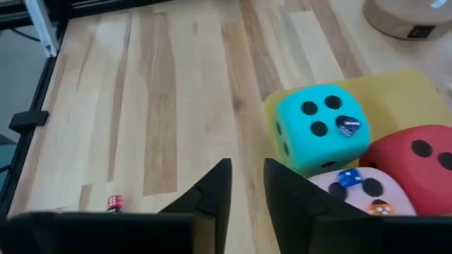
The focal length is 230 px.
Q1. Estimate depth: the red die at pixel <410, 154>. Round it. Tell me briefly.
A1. Around 21 centimeters.

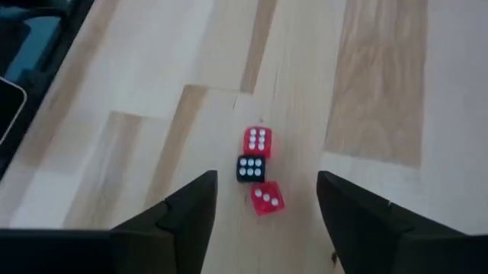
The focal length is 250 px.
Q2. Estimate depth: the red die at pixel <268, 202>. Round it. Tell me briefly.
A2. Around 11 centimeters.

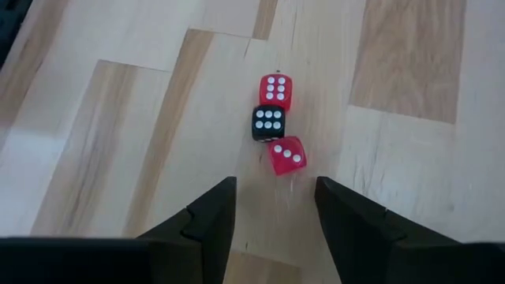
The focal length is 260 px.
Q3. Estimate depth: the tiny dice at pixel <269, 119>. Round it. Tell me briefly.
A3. Around 11 centimeters.

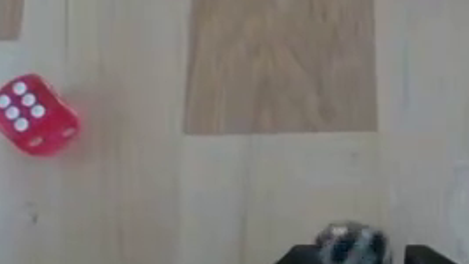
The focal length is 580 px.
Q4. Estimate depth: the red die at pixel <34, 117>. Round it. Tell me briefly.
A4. Around 13 centimeters.

